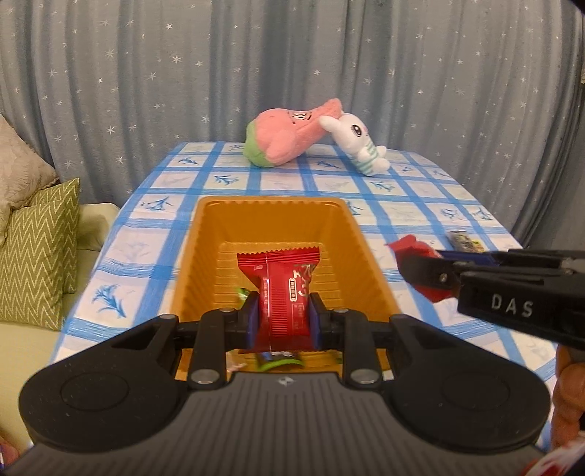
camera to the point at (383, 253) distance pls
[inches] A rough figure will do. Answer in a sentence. The range from the camera to the point at (383, 253) is 16 in.
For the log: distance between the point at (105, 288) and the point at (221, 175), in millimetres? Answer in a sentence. The point at (221, 175) lies at a distance from the point at (105, 288) of about 365 mm.
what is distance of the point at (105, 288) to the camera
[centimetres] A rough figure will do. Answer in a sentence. From the viewpoint of this photo, the point at (105, 288) is 31 cm away.
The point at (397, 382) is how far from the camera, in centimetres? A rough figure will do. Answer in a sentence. The depth of the point at (397, 382) is 5 cm.
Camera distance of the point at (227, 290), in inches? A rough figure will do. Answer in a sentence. The distance between the lens and the point at (227, 290) is 13 in.
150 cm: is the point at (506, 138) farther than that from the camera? No
